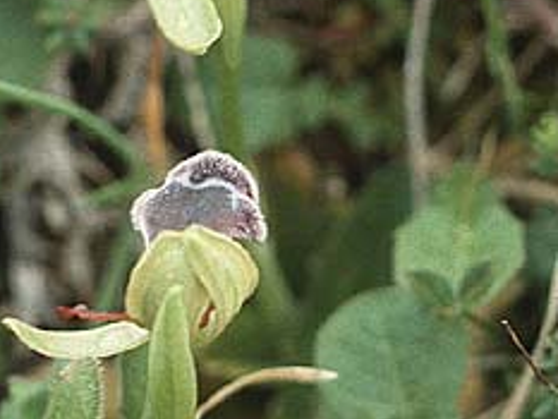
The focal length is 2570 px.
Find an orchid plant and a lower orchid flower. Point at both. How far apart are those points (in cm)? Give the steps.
Orchid plant: pixel (164, 219), depth ≈ 22.8 cm
Lower orchid flower: pixel (176, 259), depth ≈ 22.5 cm
Difference across the image ≈ 0.4 cm
Depth difference = 22.8 - 22.5 = 0.3 cm
Straight-line distance = √(difference across the image² + depth difference²) = √(0.4² + 0.3²) = 0.5 cm
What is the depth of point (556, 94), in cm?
30.5
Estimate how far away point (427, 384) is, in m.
0.26
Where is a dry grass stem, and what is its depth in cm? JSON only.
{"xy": [422, 37], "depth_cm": 30.3}
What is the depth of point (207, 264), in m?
0.23
